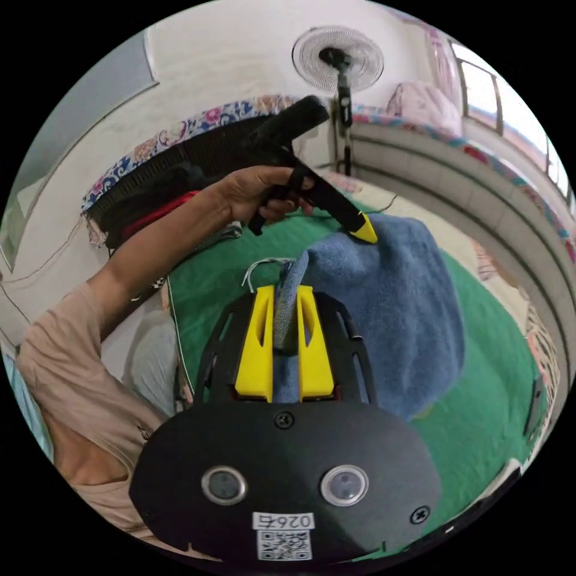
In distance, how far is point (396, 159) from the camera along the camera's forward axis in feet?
2.800
